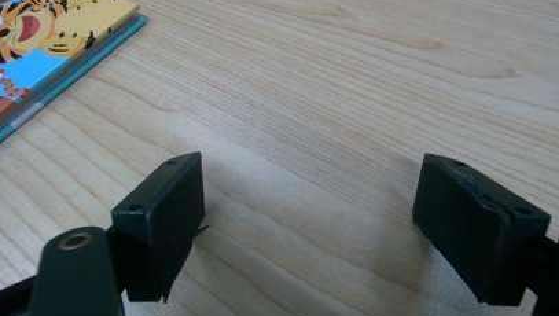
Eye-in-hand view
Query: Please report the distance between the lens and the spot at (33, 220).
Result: 0.103 m
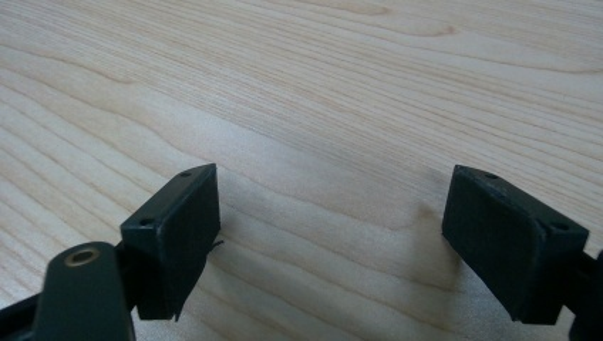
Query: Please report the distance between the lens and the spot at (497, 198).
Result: 0.070 m
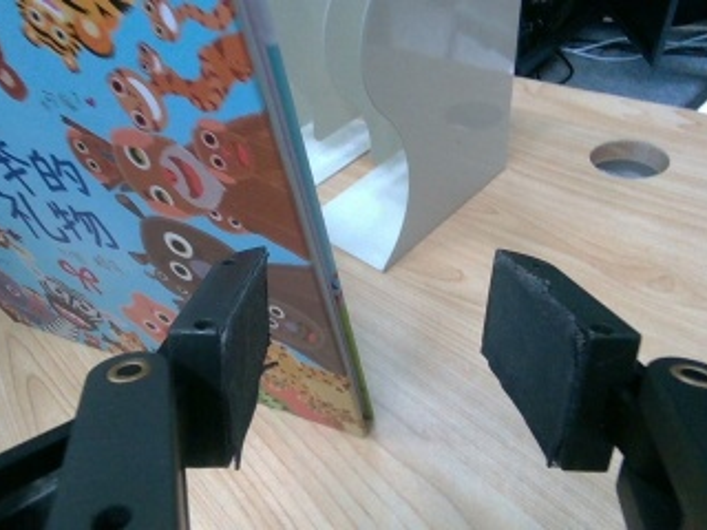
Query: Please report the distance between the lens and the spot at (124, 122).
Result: 0.138 m
